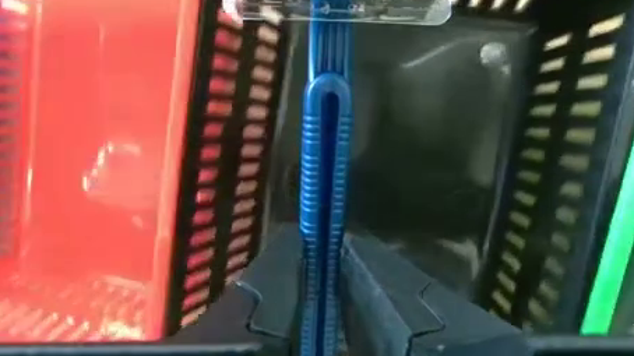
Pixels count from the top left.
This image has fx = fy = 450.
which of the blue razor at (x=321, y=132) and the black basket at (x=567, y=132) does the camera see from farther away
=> The black basket.
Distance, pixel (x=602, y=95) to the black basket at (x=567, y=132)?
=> They're about 1.5 centimetres apart.
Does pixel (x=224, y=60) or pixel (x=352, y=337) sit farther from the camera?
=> Pixel (x=224, y=60), by depth.
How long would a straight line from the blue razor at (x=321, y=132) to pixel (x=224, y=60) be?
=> Looks like 5.8 centimetres.
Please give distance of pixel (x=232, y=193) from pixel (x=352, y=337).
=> About 7.9 centimetres apart.
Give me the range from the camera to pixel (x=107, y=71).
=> Depth: 18.6 centimetres.
